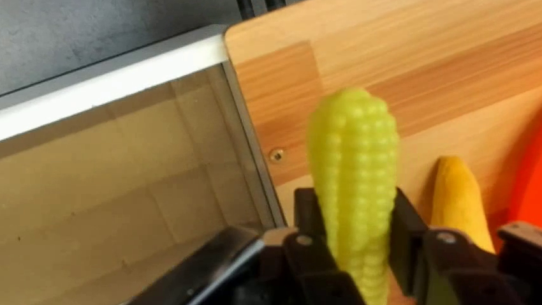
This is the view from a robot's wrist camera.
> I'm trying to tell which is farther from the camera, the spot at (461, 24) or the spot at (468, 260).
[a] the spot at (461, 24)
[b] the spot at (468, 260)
a
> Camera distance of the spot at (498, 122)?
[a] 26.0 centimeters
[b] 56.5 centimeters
a
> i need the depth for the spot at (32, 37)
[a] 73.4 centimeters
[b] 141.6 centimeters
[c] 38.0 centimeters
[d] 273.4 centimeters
a
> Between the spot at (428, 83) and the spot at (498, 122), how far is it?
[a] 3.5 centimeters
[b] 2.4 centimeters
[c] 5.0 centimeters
c
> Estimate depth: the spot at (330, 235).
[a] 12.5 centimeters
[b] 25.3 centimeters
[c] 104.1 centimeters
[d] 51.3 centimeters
a
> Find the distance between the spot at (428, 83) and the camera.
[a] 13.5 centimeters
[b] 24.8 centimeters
b
